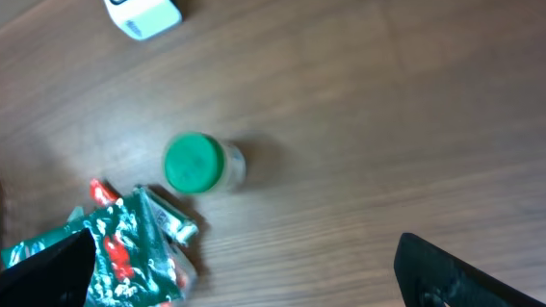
Would a rightward motion of the gripper carry it away from the green packet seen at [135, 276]?
=> yes
The location of the green packet seen at [135, 276]: how do I move the green-lidded jar seen at [203, 164] there, using the camera's left/right, up/down and forward/back? Give it in inches. Positive means right and down and forward.
=> [-3.6, 5.7, 2.4]
